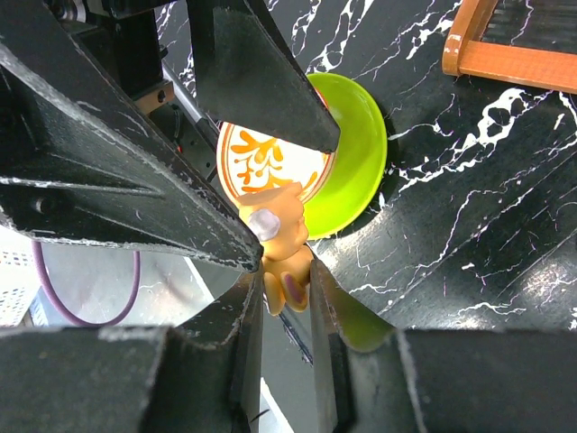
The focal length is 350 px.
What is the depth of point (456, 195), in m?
0.26
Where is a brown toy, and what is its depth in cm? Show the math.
Location: (273, 212)
Opposite edges: (269, 189), (285, 302)
Size in pixels = √((285 - 269)² + (302 - 189)²) = 114 px
Physical size ≈ 4.6 cm
Distance from the camera = focal length · physical size / size in pixels = 350 · 4.6 / 114 = 14.1 cm
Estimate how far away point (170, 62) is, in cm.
45.8
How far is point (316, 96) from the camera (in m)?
0.15
